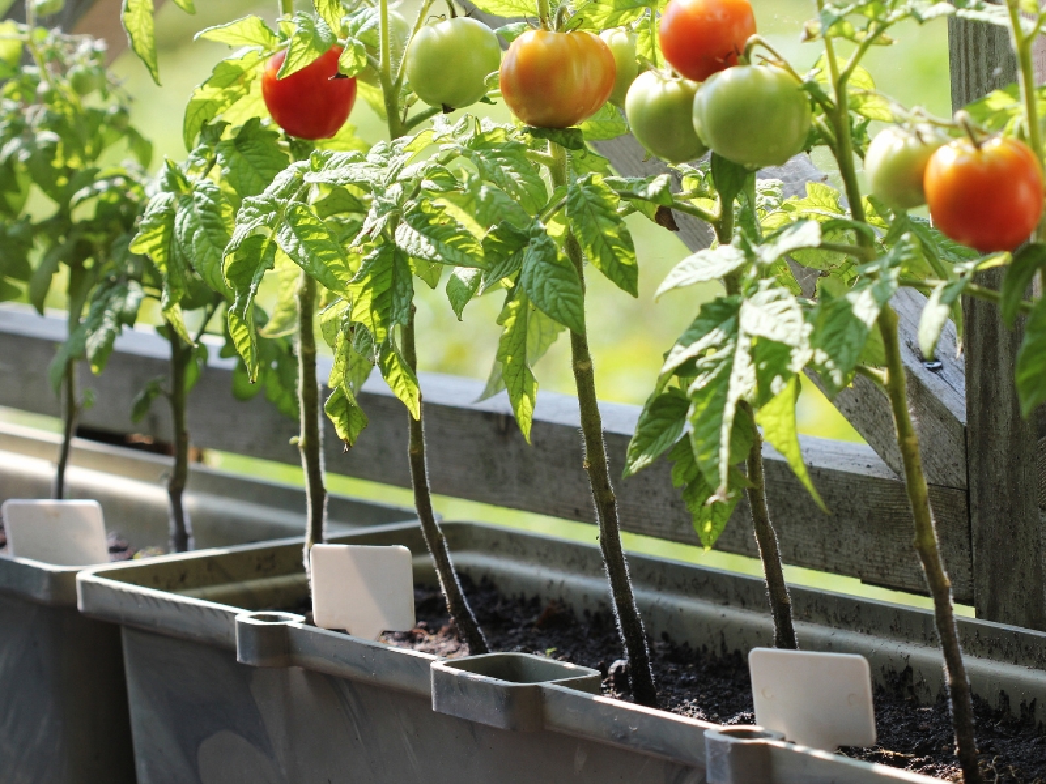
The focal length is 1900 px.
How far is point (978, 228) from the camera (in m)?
0.926
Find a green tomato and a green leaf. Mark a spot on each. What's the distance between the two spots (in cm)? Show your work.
Green tomato: at (753, 115), depth ≈ 97.9 cm
Green leaf: at (787, 434), depth ≈ 97.2 cm
Offset in the image plane ≈ 16.5 cm
Depth offset = 97.9 − 97.2 = 0.7 cm
Total distance = √(offset in the image plane² + depth offset²) = √(16.5² + 0.7²) = 16.5 cm
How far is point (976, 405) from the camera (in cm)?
135.6
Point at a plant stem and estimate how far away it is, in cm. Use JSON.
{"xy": [909, 451], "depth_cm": 103.0}
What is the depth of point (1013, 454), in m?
1.349
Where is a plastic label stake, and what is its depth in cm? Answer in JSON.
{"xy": [813, 697], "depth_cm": 107.6}
